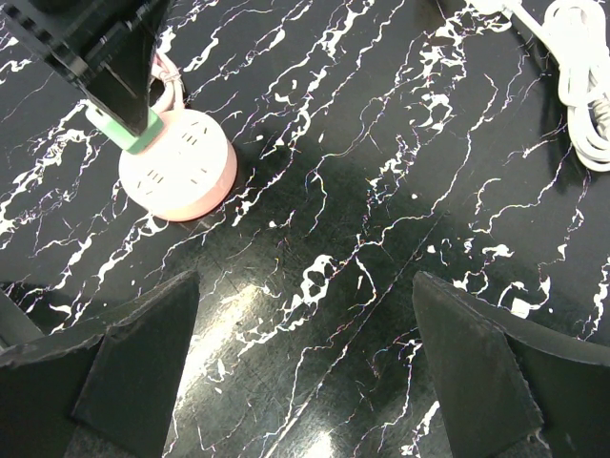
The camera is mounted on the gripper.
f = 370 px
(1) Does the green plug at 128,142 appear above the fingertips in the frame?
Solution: Yes
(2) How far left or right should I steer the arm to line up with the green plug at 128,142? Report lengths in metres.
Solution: 0.146 m to the left
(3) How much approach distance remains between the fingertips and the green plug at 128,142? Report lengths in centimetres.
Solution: Approx. 17.3 cm
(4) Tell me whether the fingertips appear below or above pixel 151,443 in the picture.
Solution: Above
